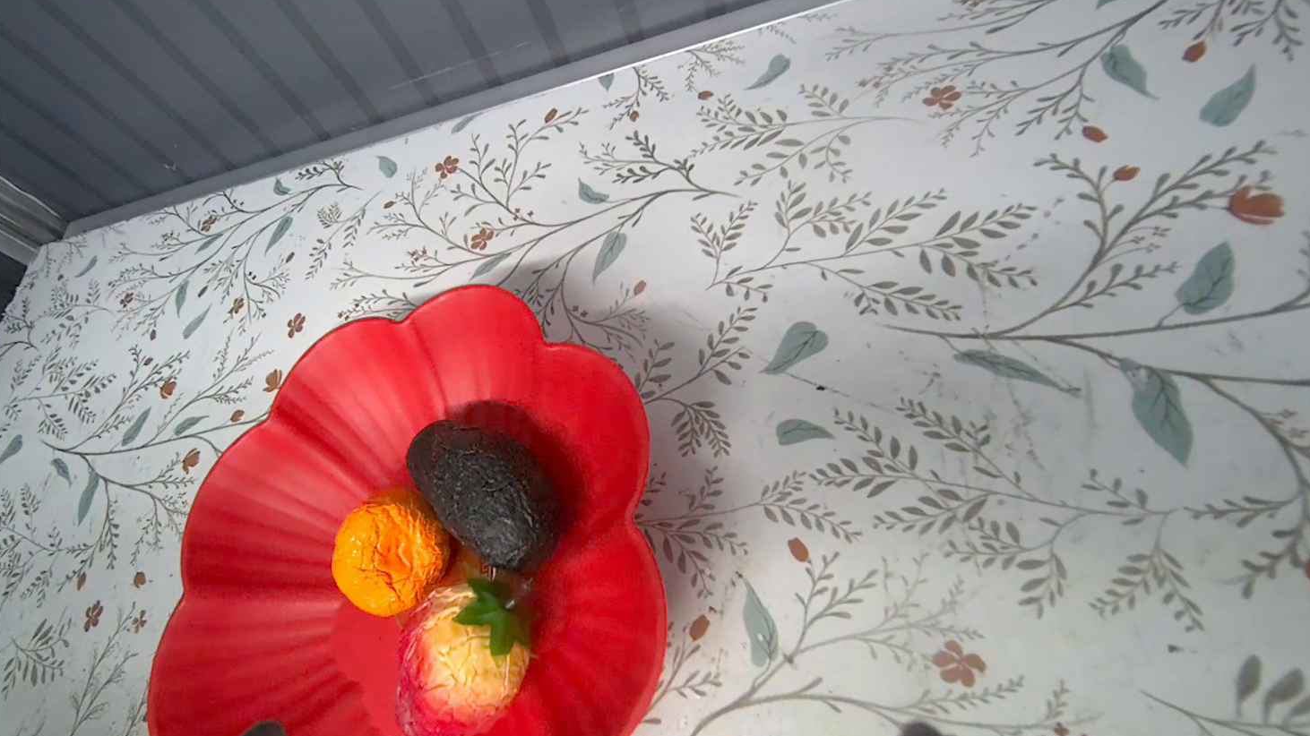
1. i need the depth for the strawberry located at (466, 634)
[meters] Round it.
0.23 m.
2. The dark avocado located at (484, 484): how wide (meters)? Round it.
0.05 m.
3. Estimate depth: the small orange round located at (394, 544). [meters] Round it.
0.27 m.
